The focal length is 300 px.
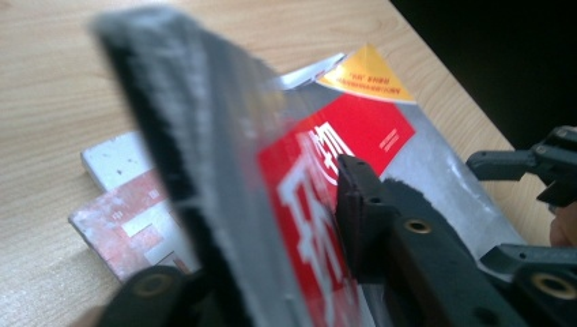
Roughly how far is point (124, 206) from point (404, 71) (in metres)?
0.305

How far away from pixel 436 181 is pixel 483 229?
43 millimetres

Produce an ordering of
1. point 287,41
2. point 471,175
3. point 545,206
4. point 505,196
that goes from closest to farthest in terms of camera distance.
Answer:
point 471,175 < point 287,41 < point 505,196 < point 545,206

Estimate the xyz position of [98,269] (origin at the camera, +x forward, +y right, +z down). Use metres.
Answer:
(0.115, -0.075, 0.041)

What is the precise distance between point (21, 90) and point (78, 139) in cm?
3.2

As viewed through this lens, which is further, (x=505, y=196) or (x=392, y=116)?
(x=505, y=196)

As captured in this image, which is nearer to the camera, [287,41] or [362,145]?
[362,145]

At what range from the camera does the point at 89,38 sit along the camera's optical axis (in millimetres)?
157

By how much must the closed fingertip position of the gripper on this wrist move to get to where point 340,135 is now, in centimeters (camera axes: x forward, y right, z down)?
(4.6, 1.8, -2.2)

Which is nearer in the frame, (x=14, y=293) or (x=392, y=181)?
(x=14, y=293)

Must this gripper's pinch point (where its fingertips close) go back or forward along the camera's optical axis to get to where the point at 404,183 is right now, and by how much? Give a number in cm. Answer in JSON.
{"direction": "forward", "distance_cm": 5.9}

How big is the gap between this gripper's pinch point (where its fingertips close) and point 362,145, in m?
0.065

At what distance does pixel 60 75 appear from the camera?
0.463 feet

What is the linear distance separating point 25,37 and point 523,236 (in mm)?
402

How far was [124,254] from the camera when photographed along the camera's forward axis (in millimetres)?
92

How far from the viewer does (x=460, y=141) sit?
1.013ft

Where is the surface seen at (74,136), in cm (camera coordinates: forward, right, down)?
(13.2, -9.7, -1.2)

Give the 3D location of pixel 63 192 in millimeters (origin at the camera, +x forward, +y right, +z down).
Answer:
(120, -93, 12)

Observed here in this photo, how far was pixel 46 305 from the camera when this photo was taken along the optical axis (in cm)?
10.3

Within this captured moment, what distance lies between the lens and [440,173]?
18.7cm

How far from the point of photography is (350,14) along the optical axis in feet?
1.031

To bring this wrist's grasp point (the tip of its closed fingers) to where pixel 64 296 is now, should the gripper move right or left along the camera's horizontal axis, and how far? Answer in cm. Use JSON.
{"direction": "left", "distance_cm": 9.1}

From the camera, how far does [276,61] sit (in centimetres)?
22.2

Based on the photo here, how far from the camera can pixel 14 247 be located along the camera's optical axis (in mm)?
106

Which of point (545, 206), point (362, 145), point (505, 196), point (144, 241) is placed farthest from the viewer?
point (545, 206)

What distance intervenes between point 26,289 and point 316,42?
0.245 meters

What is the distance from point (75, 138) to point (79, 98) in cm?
2.2
